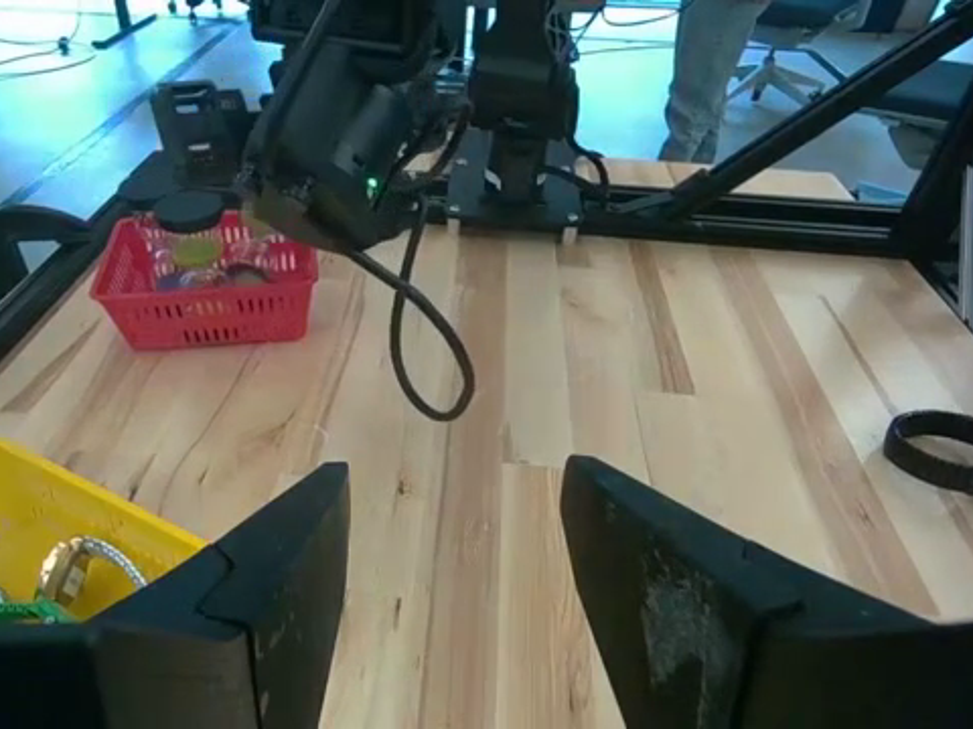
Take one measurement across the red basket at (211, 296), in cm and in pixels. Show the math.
Actual size ≈ 8.1 cm
Edge pixels: (201, 231), (208, 344)
Size in the image = √((208 − 201)² + (344 − 231)²) = 113 px
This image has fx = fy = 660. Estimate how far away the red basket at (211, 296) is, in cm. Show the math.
Distance = focal length × actual size ÷ size in the image = 660 × 8.1 ÷ 113 = 47.3 cm
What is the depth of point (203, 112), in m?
0.355
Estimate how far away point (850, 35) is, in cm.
357.1
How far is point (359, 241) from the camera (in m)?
0.285
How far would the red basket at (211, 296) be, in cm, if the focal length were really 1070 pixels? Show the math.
Distance = focal length × actual size ÷ size in the image = 1070 × 8.1 ÷ 113 = 76.7 cm
